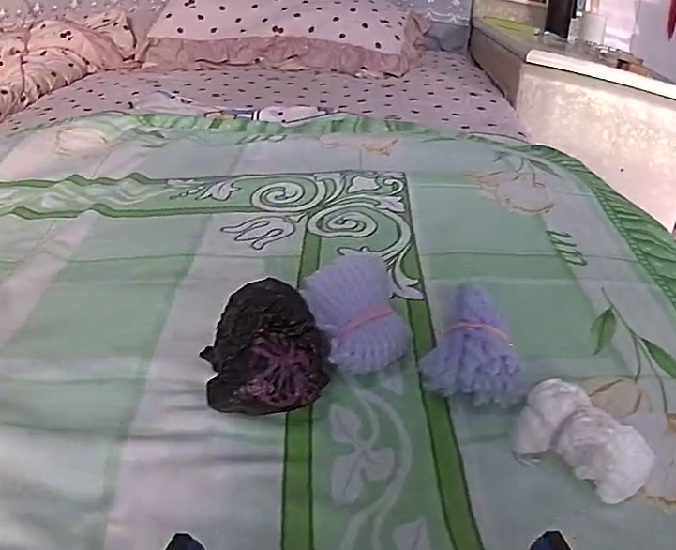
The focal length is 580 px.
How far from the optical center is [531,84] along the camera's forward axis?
3.811ft

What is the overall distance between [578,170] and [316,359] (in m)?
0.51

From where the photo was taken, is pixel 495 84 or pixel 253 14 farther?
pixel 253 14

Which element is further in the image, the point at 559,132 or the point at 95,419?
the point at 559,132

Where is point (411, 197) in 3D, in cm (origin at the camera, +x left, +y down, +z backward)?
(-7.4, -8.1, -59.1)

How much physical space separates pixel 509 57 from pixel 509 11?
70.6 cm

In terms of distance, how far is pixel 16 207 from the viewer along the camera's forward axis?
0.57 meters

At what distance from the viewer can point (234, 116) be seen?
41.70 inches

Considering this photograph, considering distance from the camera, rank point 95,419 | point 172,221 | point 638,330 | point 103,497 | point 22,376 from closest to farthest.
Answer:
1. point 103,497
2. point 95,419
3. point 22,376
4. point 638,330
5. point 172,221

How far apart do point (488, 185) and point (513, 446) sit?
1.224ft

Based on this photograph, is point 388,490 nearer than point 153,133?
Yes

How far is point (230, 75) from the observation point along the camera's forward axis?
1.41 meters

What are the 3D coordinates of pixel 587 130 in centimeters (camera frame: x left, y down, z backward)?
(-54.5, -34.4, -118.5)

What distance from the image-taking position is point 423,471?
29.7 cm

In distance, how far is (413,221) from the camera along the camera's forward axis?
1.797ft

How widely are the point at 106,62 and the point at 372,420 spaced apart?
1523mm

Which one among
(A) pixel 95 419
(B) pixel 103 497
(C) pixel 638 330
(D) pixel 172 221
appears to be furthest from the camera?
(D) pixel 172 221

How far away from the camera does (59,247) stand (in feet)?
1.65

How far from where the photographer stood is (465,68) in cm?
154.5

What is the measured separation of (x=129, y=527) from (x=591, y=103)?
1234 millimetres

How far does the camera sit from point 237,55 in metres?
1.50

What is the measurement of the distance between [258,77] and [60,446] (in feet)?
4.06

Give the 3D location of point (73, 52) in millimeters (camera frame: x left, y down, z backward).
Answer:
(741, -664, -1434)
